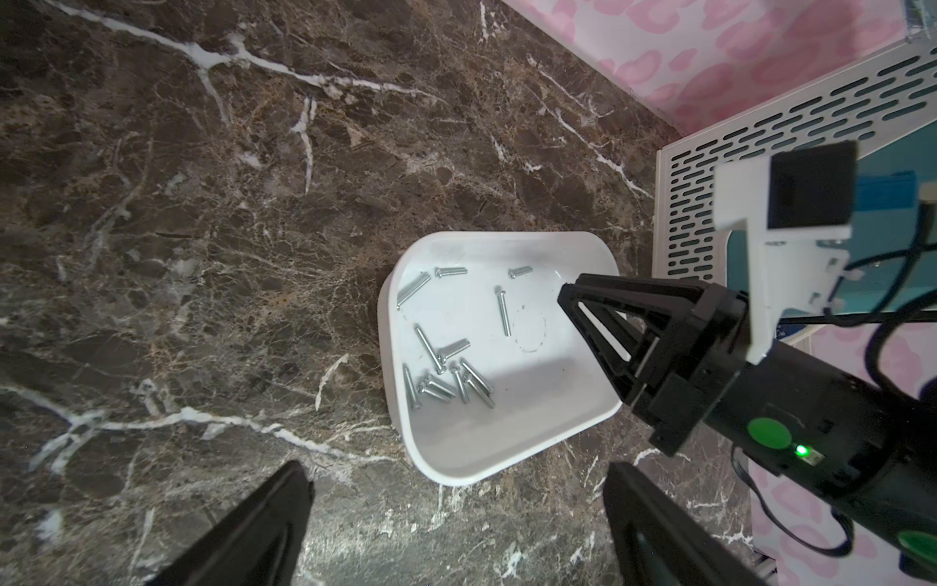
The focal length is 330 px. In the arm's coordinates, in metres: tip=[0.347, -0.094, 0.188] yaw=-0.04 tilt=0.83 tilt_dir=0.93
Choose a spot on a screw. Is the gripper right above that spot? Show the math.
Screw: pixel (499, 291)
Spot straight below the gripper: (336, 407)
Error right in the picture ≈ 0.141 m
Error up in the picture ≈ 0.091 m
Picture right, in the arm's axes = (cos(yaw), sin(yaw)) = (cos(-0.04), sin(-0.04)) = (0.999, -0.040)
Picture up, in the arm's axes = (-sin(yaw), cos(yaw)) = (0.040, 0.999)
Move = error right × picture right + error up × picture up = 0.141 × (0.999, -0.040) + 0.091 × (0.040, 0.999) = (0.144, 0.085) m
Target = tip + move = (0.347, -0.094) + (0.144, 0.085) = (0.491, -0.009) m
Length of the move = √(0.144² + 0.085²) = 0.167 m
Lined up (within 0.02 m)? 0.167 ≥ 0.02, so no
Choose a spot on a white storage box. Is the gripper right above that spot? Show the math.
White storage box: pixel (554, 395)
Spot straight below the gripper: (336, 407)
Error right in the picture ≈ 0.210 m
Error up in the picture ≈ -0.003 m
Picture right, in the arm's axes = (cos(yaw), sin(yaw)) = (cos(-0.04), sin(-0.04)) = (0.999, -0.040)
Picture up, in the arm's axes = (-sin(yaw), cos(yaw)) = (0.040, 0.999)
Move = error right × picture right + error up × picture up = 0.210 × (0.999, -0.040) + (-0.003) × (0.040, 0.999) = (0.210, -0.011) m
Target = tip + move = (0.347, -0.094) + (0.210, -0.011) = (0.557, -0.105) m
Length of the move = √(0.210² + (-0.011)²) = 0.210 m
Lined up (within 0.02 m)? 0.210 ≥ 0.02, so no
